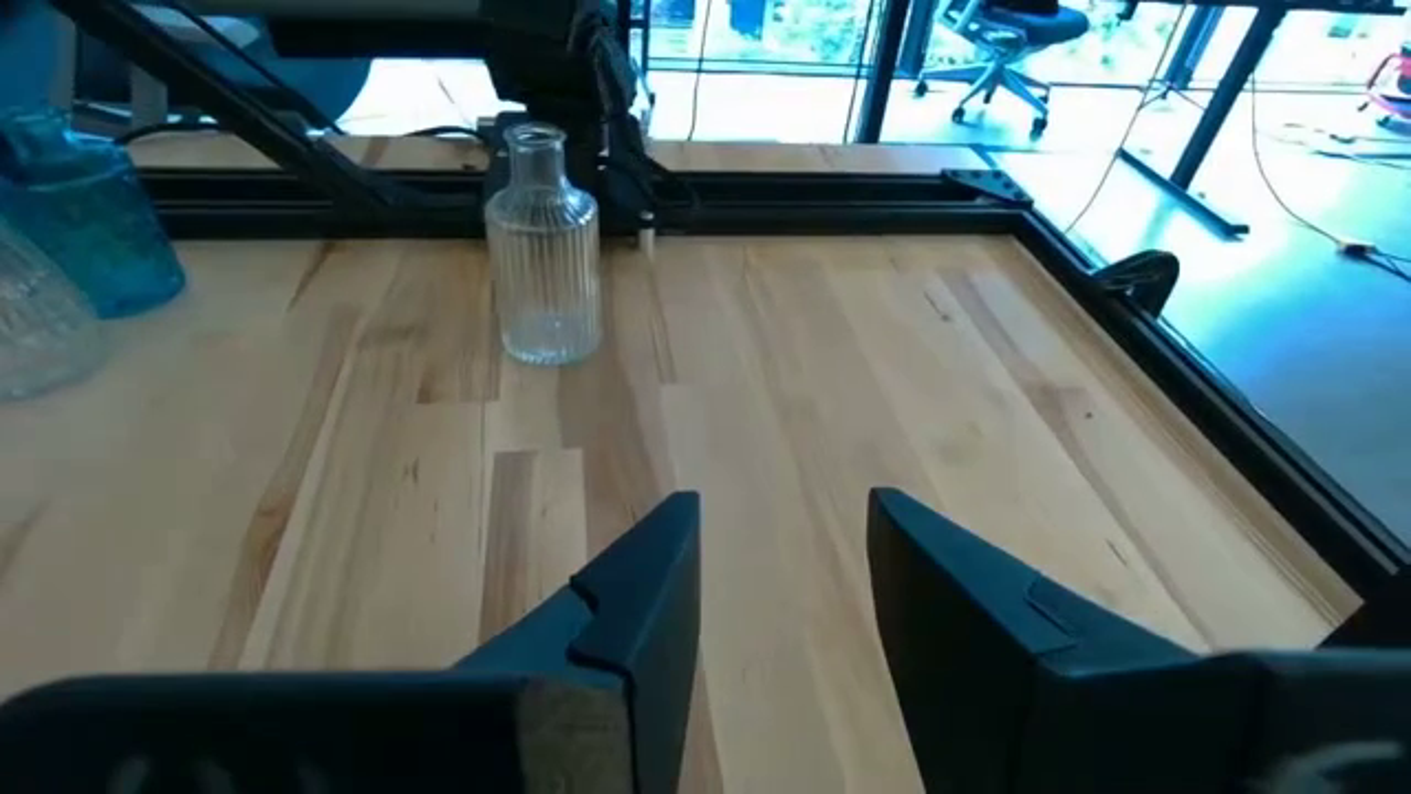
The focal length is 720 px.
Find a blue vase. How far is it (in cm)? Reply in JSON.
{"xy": [76, 201], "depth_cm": 37.7}
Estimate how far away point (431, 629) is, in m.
0.29
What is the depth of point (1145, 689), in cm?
4.7
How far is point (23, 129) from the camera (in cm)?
37.0
